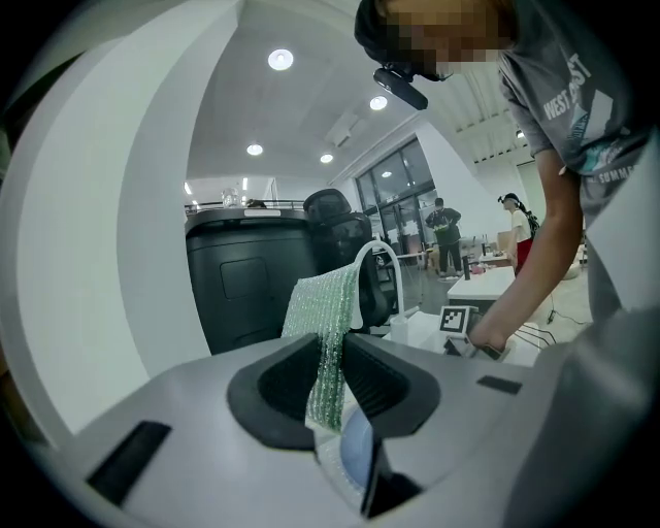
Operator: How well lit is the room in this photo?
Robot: Brightly lit by ceiling lights
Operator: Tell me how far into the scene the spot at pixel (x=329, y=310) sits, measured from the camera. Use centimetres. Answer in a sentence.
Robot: The spot at pixel (x=329, y=310) is at a depth of 11 centimeters.
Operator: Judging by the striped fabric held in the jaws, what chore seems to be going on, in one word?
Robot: Cleaning
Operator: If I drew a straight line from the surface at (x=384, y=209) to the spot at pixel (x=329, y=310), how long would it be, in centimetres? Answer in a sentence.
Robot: The direct distance between the surface at (x=384, y=209) and the spot at pixel (x=329, y=310) works out to 669 centimeters.
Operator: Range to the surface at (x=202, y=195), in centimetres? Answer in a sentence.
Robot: The range from the camera to the surface at (x=202, y=195) is 432 centimeters.
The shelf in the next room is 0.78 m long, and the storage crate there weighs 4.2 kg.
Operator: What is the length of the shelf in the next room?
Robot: 0.78 m
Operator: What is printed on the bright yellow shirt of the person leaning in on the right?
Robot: The shirt is grey, with white lettering
